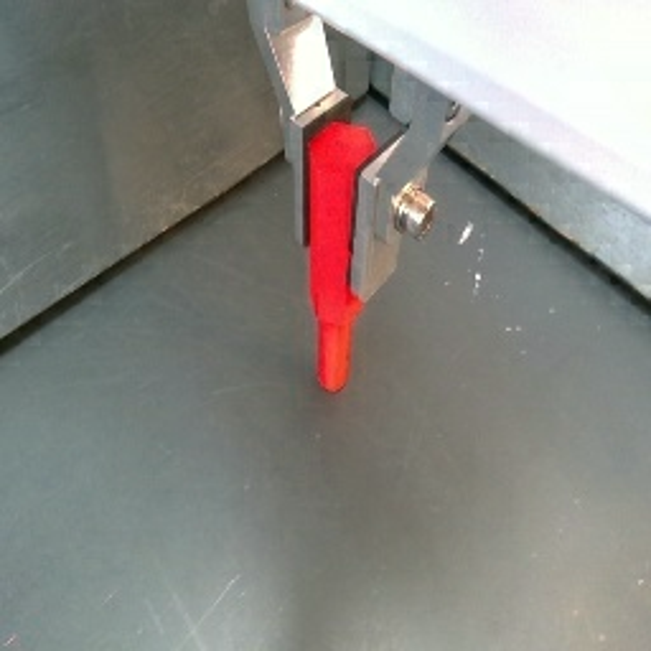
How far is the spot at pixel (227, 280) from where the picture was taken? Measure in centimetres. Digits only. 22.7
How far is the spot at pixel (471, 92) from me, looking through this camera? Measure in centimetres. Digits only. 6.7
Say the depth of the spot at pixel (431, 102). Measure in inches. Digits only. 3.7
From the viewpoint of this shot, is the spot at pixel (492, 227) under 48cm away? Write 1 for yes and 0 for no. 1
